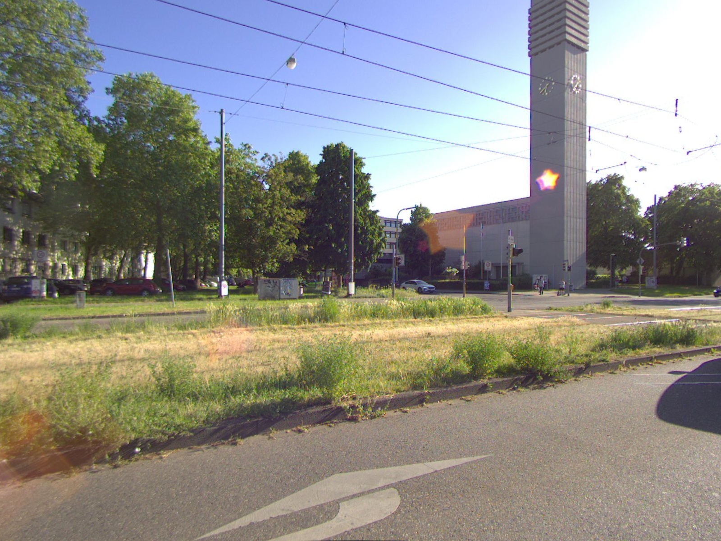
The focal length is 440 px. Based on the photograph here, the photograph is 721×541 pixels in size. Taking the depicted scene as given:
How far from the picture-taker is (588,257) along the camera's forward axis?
69.1 m

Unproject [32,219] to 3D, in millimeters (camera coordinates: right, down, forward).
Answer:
(-38248, -5675, 51769)

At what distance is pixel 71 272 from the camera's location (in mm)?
62355

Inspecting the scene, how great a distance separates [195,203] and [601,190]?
58695 millimetres

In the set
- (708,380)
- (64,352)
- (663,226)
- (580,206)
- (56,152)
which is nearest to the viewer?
(708,380)

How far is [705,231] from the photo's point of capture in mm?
64465

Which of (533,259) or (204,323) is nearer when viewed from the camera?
(204,323)

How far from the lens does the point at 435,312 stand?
1532 centimetres

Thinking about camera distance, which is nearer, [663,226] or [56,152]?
[56,152]

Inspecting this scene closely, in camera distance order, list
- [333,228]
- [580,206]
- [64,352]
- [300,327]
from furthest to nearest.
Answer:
[580,206] > [333,228] > [300,327] > [64,352]

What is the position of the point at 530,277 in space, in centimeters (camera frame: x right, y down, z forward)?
(2123, 79, 5556)

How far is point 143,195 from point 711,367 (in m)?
41.5

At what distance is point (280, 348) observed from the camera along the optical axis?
812cm

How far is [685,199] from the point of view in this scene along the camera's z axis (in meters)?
64.1

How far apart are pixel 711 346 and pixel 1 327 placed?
14.8m

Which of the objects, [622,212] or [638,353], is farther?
[622,212]

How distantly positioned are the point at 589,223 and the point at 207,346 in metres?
70.8

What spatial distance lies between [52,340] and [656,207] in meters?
89.4

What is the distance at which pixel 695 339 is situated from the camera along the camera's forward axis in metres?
9.20

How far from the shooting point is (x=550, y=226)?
57.3m

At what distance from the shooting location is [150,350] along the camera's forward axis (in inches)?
299

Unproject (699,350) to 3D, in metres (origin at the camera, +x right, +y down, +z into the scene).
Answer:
(6.53, 1.49, 8.54)

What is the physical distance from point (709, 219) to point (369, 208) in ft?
194
